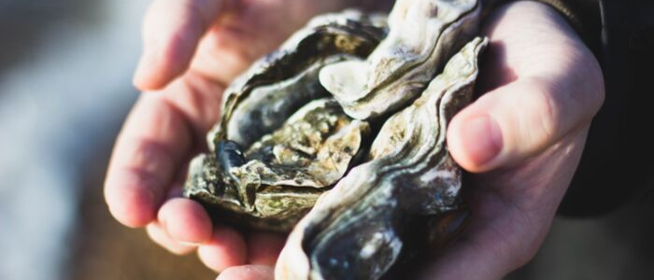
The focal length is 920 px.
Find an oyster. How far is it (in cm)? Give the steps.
Location: (285, 129)
Edge pixels: (227, 218), (358, 13)
Size in the image = sqrt((358 - 227)^2 + (218 - 13)^2) = 243 px
True size: about 9.0 cm
Distance = focal length * true size / size in the image = 920 * 9.0 / 243 = 34.1 cm
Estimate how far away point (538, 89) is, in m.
0.28
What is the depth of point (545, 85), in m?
0.28
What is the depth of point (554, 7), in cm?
35.8
